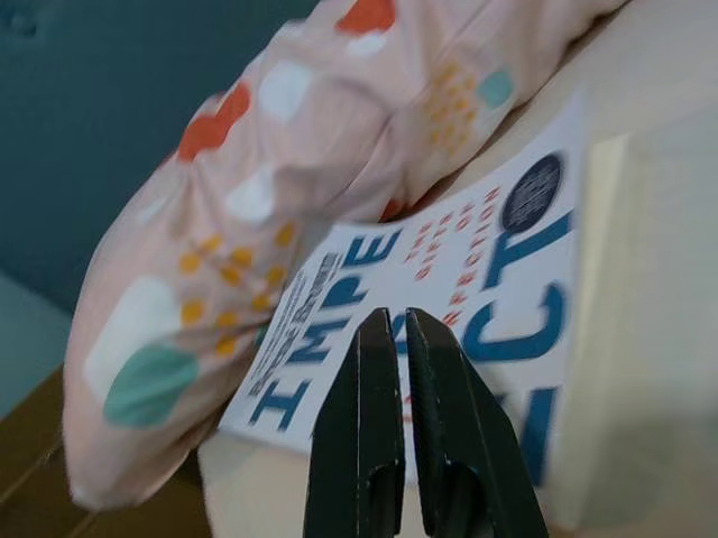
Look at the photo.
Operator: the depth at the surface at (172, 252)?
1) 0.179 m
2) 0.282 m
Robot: 2
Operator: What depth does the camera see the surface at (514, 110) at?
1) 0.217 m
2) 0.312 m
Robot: 2
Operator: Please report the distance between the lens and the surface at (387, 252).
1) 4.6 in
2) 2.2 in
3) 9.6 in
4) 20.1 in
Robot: 3
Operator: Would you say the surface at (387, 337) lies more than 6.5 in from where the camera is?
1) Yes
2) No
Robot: 2
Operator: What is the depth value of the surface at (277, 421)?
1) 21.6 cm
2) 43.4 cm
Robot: 1
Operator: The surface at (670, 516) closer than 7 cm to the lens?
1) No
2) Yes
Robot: 1
